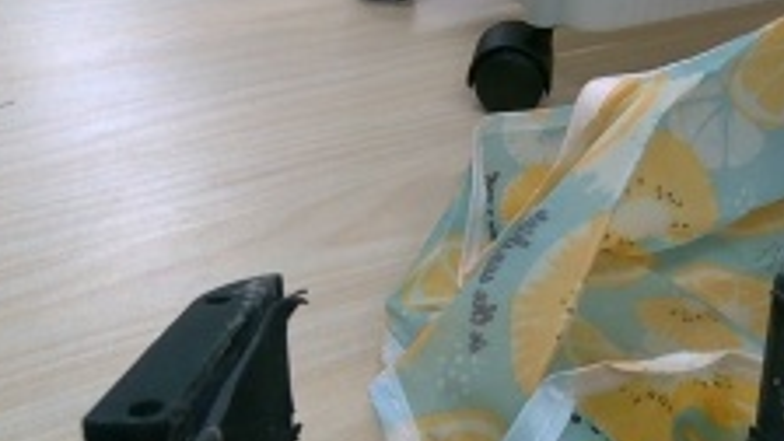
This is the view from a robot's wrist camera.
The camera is 16.6 centimeters above the table.
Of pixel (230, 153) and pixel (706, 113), pixel (230, 153) is lower.
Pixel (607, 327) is 1.7 centimeters above the table.
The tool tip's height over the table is 8.8 centimeters.
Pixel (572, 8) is 5.0 centimeters above the table.
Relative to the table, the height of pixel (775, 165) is 5.7 centimeters.
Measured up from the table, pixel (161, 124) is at 0.0 centimeters.
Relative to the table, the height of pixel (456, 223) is 2.3 centimeters.
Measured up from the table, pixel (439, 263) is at 1.9 centimeters.
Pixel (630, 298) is 1.8 centimeters above the table.
